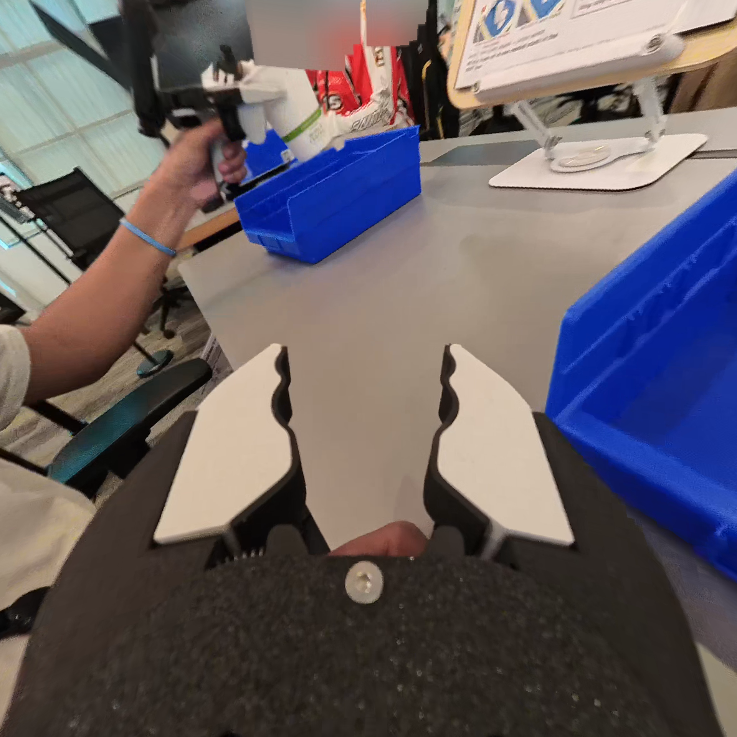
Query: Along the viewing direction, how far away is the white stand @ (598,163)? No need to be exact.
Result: 42 centimetres
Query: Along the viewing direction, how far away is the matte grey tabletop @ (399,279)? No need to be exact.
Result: 39 centimetres
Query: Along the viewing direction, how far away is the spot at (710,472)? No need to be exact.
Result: 15 centimetres
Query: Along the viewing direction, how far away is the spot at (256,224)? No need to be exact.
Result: 60 centimetres
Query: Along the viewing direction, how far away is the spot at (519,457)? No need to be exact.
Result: 8 centimetres
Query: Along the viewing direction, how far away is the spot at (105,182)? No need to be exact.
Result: 389 centimetres
